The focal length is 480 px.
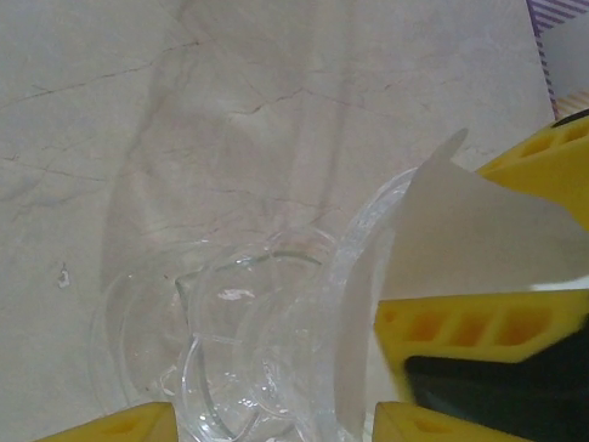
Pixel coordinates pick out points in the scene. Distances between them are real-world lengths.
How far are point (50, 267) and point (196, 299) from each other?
78 mm

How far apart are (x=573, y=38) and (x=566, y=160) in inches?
22.95

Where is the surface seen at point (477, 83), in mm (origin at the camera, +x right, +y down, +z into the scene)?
(185, -139, 497)

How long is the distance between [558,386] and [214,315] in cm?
21.3

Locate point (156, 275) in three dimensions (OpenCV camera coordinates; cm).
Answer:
(-7.4, 2.9, 25.0)

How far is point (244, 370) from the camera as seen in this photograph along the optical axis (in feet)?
0.89

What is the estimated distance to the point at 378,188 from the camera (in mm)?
372

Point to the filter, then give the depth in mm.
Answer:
(473, 238), 141 mm

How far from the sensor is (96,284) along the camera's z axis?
0.23 m

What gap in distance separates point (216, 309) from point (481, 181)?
0.577 feet

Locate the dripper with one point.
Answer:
(349, 330)

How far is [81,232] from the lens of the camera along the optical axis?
0.23 meters

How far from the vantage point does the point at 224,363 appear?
0.27 metres

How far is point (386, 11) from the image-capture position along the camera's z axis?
41.7 centimetres

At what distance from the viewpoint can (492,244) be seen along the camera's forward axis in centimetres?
14.2

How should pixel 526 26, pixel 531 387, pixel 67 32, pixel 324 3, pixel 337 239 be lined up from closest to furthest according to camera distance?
pixel 531 387, pixel 67 32, pixel 337 239, pixel 324 3, pixel 526 26

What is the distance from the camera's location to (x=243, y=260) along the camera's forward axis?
28.6 centimetres

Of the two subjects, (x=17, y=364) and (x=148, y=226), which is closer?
(x=17, y=364)

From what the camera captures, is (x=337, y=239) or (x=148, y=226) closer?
(x=148, y=226)
